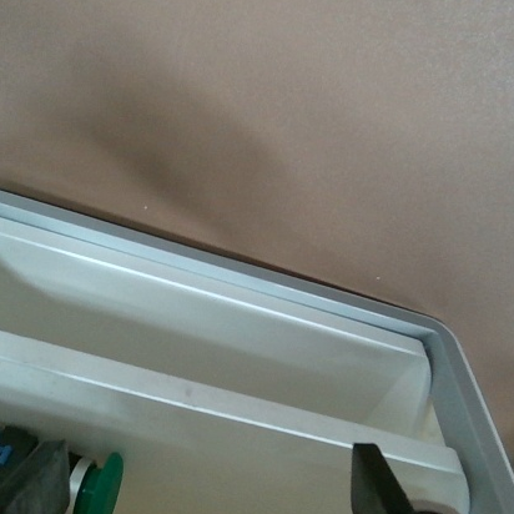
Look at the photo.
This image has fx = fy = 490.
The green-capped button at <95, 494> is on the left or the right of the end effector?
left

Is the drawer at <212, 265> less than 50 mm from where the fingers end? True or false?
false

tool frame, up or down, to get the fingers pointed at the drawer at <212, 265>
up

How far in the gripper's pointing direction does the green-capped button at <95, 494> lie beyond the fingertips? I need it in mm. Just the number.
32

